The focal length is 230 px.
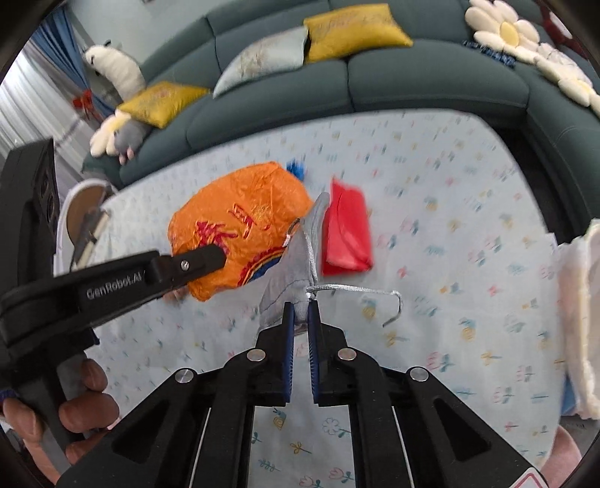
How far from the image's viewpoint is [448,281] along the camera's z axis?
186 mm

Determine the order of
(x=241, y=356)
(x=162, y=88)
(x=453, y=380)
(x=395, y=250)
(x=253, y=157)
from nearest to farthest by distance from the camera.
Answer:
1. (x=241, y=356)
2. (x=453, y=380)
3. (x=395, y=250)
4. (x=253, y=157)
5. (x=162, y=88)

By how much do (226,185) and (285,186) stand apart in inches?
1.99

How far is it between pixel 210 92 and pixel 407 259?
143.5 cm

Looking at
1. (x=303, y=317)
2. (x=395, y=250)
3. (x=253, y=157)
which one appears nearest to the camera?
(x=303, y=317)

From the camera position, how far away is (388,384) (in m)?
0.067

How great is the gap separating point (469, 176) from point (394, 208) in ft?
0.387

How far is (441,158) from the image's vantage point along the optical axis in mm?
252

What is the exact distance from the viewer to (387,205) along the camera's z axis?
248 millimetres

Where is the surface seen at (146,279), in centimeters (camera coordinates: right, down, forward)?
(-7.0, 1.2, 8.8)

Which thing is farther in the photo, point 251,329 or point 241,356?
point 251,329

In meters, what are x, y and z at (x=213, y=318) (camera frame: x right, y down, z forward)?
(-0.105, 0.078, 0.255)

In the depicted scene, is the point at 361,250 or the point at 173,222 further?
the point at 361,250

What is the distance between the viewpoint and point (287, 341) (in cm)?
8.9

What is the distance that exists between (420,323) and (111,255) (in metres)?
0.640

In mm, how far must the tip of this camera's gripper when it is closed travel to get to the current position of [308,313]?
19

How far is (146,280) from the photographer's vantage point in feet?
0.287

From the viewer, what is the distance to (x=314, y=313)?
0.107 metres

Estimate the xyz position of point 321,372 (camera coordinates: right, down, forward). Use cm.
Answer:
(0.7, 4.1, 7.3)

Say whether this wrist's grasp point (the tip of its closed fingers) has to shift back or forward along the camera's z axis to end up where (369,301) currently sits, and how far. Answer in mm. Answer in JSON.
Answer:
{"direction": "forward", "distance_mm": 77}

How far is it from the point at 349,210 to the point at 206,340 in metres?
0.215

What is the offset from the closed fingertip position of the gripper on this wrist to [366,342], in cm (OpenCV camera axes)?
(5.7, 4.2, 6.0)

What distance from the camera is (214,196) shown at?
17.4 cm

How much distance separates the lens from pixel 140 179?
1056mm

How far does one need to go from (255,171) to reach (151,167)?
3.714ft

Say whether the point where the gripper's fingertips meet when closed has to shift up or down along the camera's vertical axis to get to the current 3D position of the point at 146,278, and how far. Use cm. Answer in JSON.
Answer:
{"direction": "up", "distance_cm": 2.5}

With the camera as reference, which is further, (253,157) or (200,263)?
(253,157)
